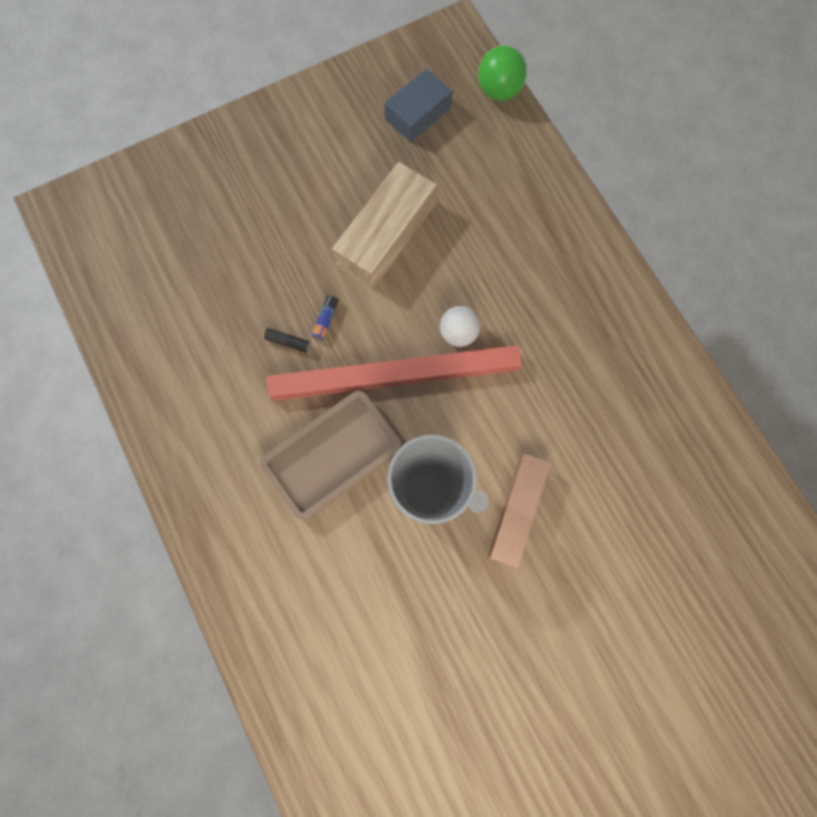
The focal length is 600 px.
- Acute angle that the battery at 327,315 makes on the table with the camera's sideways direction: 70 deg
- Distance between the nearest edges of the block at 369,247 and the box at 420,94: 2in
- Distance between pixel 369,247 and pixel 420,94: 8in
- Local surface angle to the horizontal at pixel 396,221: 1 deg
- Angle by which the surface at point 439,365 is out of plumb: 90 deg
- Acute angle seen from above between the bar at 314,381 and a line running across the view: 7 deg
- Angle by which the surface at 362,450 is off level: 0 deg
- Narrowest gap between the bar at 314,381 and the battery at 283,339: 1in
